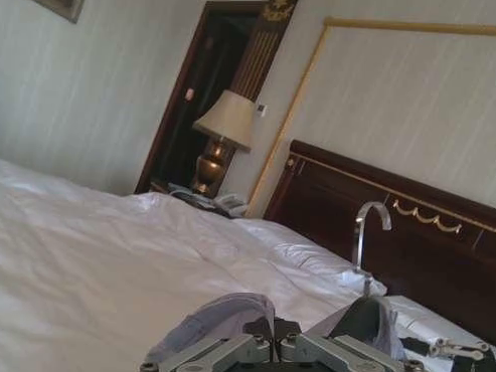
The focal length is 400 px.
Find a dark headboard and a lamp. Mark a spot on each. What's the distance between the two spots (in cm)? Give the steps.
Dark headboard: pixel (448, 252), depth ~ 182.9 cm
Lamp: pixel (221, 127), depth ~ 263.6 cm
Offset across the image ~ 136.3 cm
Depth offset = 263.6 - 182.9 = 80.7 cm
Distance = sqrt(offset across the image**2 + depth offset**2) = sqrt(136.3**2 + 80.7**2) = 158.4 cm
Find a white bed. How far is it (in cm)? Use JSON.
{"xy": [34, 262], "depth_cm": 79.4}
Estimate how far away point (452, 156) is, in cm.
193.6
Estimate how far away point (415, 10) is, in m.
2.18
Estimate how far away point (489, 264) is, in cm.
170.6
